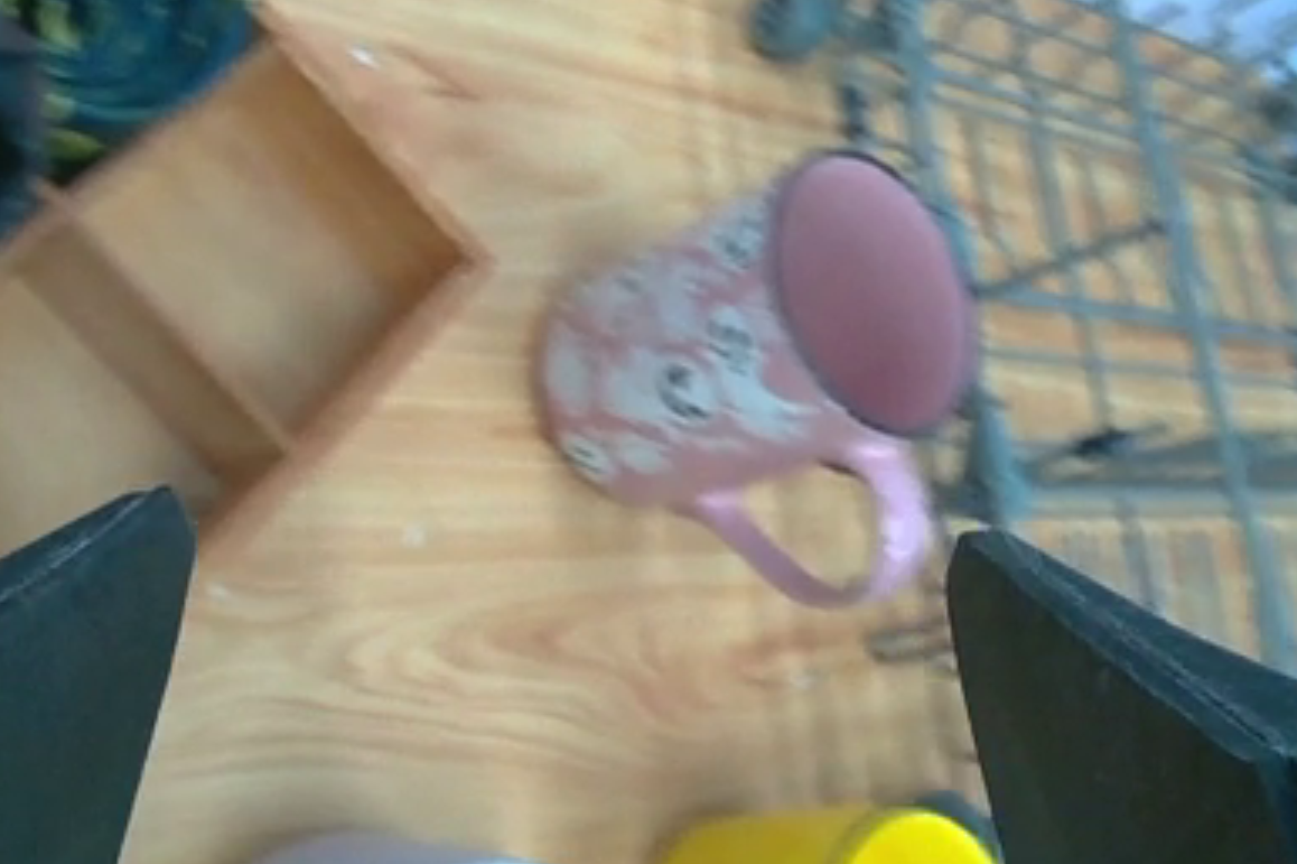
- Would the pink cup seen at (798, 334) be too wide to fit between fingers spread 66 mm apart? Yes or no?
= Yes
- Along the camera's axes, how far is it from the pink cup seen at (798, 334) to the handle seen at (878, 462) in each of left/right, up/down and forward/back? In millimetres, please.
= 26 right / 35 down / 18 forward
